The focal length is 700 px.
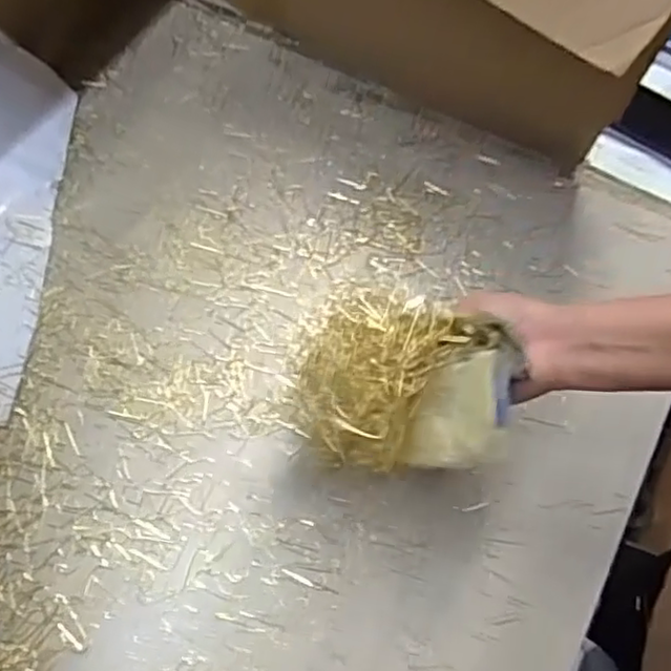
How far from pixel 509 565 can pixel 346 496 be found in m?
0.14

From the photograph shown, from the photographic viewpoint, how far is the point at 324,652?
503 mm

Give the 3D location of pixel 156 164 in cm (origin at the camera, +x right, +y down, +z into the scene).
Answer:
(-18.0, -16.8, 71.5)

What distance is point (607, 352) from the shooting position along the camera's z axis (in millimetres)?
468

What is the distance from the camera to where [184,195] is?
2.274 ft

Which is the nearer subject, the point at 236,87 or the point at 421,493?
the point at 421,493

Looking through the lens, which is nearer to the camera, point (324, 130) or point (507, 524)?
point (507, 524)

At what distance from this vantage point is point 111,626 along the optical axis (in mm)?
491

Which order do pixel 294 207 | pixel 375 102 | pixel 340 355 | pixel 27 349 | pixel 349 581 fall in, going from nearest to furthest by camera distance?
pixel 340 355 → pixel 349 581 → pixel 27 349 → pixel 294 207 → pixel 375 102

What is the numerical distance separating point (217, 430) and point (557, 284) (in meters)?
0.35

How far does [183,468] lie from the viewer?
0.56 metres

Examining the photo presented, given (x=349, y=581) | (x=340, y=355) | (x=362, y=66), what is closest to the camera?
(x=340, y=355)

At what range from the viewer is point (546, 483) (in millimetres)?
593

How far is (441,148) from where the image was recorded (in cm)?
76.5

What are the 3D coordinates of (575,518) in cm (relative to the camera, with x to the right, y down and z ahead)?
(19.7, 15.2, 58.1)

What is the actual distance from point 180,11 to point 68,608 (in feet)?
2.06

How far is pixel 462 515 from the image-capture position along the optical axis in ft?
1.87

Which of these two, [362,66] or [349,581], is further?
[362,66]

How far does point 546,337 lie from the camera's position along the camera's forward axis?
478mm

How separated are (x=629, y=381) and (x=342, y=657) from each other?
28.1 centimetres

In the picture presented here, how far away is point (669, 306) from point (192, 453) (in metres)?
0.36

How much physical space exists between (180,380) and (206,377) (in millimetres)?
23

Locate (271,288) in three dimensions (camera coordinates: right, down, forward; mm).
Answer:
(-60, -41, 650)
